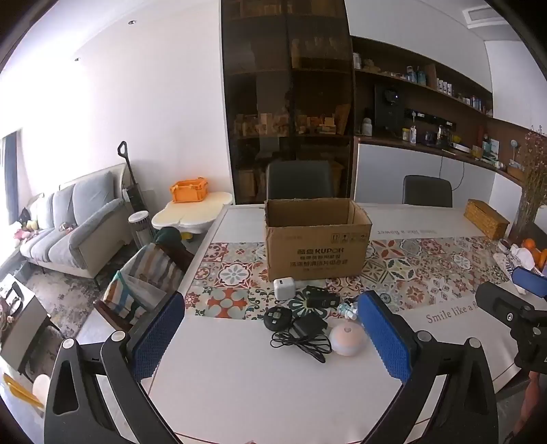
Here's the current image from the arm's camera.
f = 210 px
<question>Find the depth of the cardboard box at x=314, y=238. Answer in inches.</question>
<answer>about 16.9 inches</answer>
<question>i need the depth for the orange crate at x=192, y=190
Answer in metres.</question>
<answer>about 1.620 metres</answer>
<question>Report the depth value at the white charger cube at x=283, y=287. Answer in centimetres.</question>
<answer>about 43.5 centimetres</answer>
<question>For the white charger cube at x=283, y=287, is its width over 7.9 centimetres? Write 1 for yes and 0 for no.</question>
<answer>0</answer>
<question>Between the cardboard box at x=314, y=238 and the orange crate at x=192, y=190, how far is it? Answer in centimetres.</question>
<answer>about 144.5 centimetres</answer>
